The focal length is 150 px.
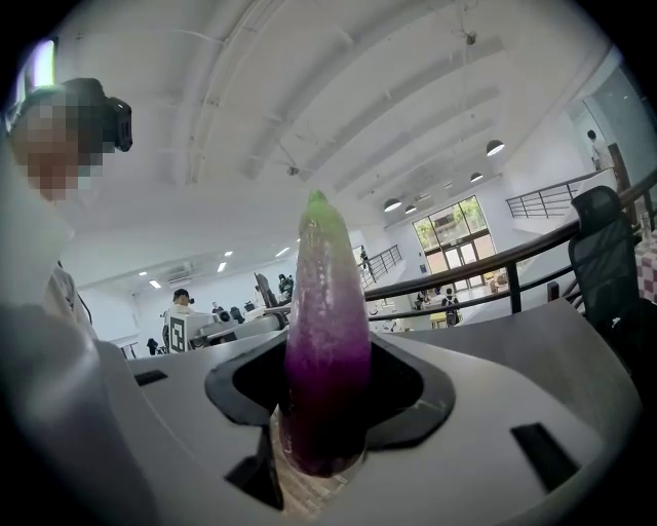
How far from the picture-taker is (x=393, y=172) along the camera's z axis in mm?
4860

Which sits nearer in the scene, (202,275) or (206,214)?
(206,214)

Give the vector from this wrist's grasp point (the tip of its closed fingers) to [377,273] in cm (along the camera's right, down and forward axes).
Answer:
(191.8, 71.4, 602.8)

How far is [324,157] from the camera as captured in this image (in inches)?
134.29

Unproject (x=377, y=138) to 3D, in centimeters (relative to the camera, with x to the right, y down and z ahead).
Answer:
(117.8, -294.0, 326.8)

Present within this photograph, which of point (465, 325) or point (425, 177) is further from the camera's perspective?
point (425, 177)

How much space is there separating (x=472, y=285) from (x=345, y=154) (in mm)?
7841

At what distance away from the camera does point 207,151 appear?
5.894 ft

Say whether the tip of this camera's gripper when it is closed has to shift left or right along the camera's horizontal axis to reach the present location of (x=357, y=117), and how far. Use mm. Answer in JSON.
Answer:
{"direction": "right", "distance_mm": 575}

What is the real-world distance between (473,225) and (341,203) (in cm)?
627.0

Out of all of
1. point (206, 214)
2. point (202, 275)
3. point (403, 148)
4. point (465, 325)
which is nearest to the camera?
point (465, 325)

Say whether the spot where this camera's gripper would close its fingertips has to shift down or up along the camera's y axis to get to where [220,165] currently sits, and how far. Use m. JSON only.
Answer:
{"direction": "up", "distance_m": 1.668}

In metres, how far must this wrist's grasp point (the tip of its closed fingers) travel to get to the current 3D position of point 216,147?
3.08

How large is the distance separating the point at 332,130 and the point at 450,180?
5630 mm

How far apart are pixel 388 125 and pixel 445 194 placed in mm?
4665

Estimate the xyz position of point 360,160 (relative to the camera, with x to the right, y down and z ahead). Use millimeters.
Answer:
(878, -2725, 4035)

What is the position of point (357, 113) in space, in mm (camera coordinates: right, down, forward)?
(553, -2865, 2461)

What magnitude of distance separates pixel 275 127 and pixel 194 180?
1637 mm

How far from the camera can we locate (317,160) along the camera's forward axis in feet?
11.55

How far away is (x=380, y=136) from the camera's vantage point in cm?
321.9

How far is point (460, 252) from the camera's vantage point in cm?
618.6

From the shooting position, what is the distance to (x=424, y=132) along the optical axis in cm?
304.3

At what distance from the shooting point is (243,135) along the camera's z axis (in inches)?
76.14

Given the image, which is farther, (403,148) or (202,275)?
(202,275)

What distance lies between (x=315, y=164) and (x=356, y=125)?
136.3cm

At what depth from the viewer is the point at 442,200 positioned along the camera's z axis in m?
5.90

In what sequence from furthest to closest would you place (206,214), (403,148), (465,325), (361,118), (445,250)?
(445,250) > (403,148) > (361,118) > (206,214) > (465,325)
